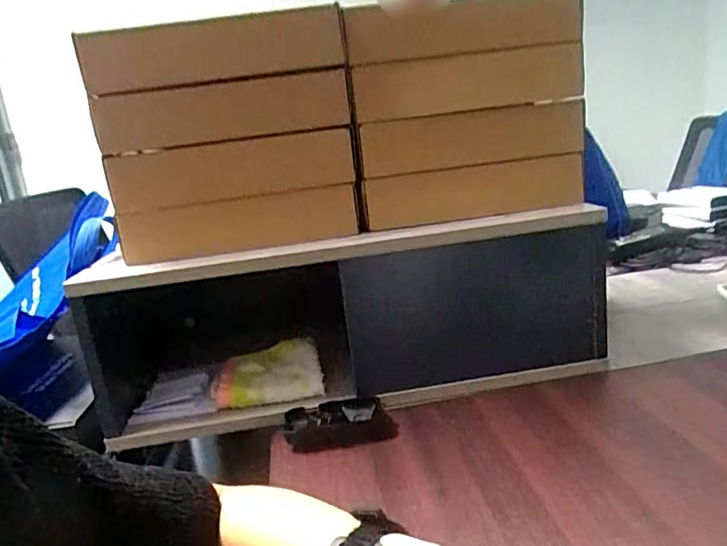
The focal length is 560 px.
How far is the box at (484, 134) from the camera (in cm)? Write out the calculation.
Edge pixels: (361, 152), (583, 126)
True span ~ 26.2 cm
Span in pixels = sqrt((583 - 361)**2 + (152 - 126)**2) = 224 px
Distance from the camera = focal length * true span / span in pixels = 560 * 26.2 / 224 = 65.5 cm
